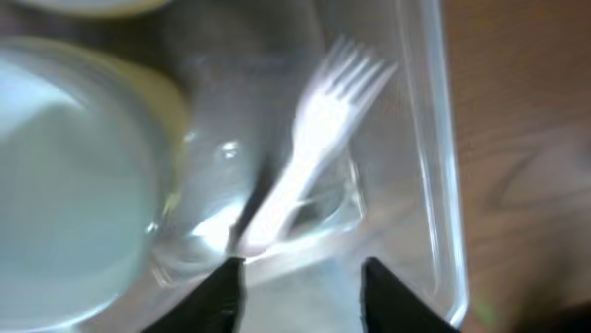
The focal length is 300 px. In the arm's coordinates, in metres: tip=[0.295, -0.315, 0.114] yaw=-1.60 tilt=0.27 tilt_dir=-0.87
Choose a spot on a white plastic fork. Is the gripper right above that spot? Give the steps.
White plastic fork: at (314, 147)
Spot straight below the gripper: (262, 168)
Error right in the picture: about 0.036 m
Error up in the picture: about 0.014 m
Picture right, in the arm's axes = (cos(yaw), sin(yaw)) = (cos(-1.60), sin(-1.60)) = (-0.029, -1.000)
Picture up, in the arm's axes = (-sin(yaw), cos(yaw)) = (1.000, -0.029)
Move = error right * picture right + error up * picture up = 0.036 * (-0.029, -1.000) + 0.014 * (1.000, -0.029) = (0.013, -0.036) m
Goal = tip + move = (0.295, -0.315) + (0.013, -0.036) = (0.308, -0.351) m
Length of the move = sqrt(0.013^2 + (-0.036)^2) = 0.038 m
Lined up (within 0.02 m)? 0.038 >= 0.02, so no
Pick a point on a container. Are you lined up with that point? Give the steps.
Container: at (434, 166)
Spot straight below the gripper: (262, 168)
Error right in the picture: about 0.132 m
Error up in the picture: about -0.004 m
Picture right, in the arm's axes = (cos(yaw), sin(yaw)) = (cos(-1.60), sin(-1.60)) = (-0.029, -1.000)
Picture up, in the arm's axes = (-sin(yaw), cos(yaw)) = (1.000, -0.029)
Move = error right * picture right + error up * picture up = 0.132 * (-0.029, -1.000) + (-0.004) * (1.000, -0.029) = (-0.008, -0.132) m
Goal = tip + move = (0.295, -0.315) + (-0.008, -0.132) = (0.287, -0.447) m
Length of the move = sqrt((-0.008)^2 + (-0.132)^2) = 0.132 m
Lined up (within 0.02 m)? 0.132 >= 0.02, so no
